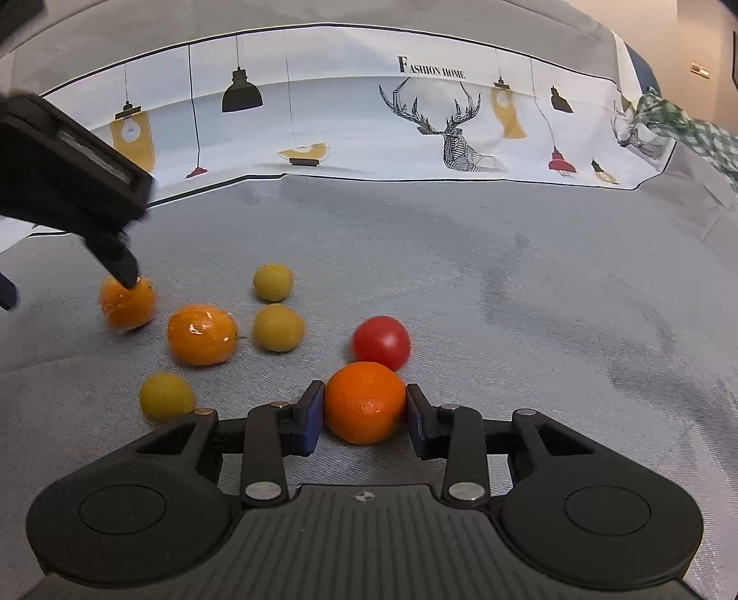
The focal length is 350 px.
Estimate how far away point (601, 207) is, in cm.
40.9
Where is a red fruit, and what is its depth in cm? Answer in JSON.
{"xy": [381, 342], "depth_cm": 16.7}
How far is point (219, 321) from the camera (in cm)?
16.9
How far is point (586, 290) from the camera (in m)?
0.232
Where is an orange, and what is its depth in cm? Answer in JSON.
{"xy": [364, 401], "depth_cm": 11.8}
